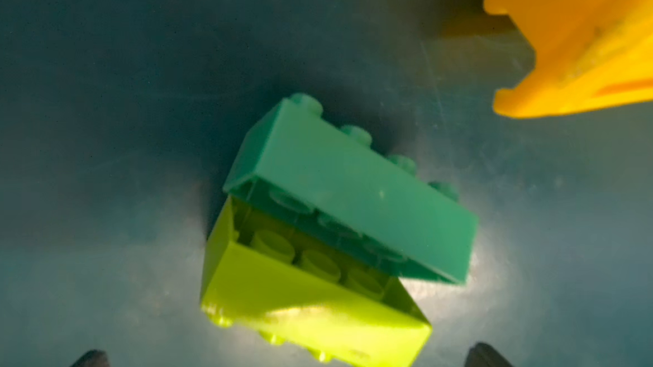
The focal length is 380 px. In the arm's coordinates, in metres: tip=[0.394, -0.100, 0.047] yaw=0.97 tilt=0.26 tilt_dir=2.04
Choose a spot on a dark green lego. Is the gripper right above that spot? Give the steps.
Dark green lego: pixel (310, 173)
Where the gripper would land: (277, 330)
Error right in the image ≈ 0.008 m
Error up in the image ≈ 0.042 m
Image right, in the arm's axes = (cos(yaw), sin(yaw)) = (cos(0.97), sin(0.97)) = (0.565, 0.825)
Image up, in the arm's axes = (-sin(yaw), cos(yaw)) = (-0.825, 0.565)
Move = error right × image right + error up × image up = 0.008 × (0.565, 0.825) + 0.042 × (-0.825, 0.565) = (-0.030, 0.030) m
New position = tip + move = (0.394, -0.100) + (-0.030, 0.030) = (0.364, -0.070) m
Distance to move = √((-0.030)² + 0.030²) = 0.042 m
Lined up (within 0.02 m)? 0.042 ≥ 0.02, so no
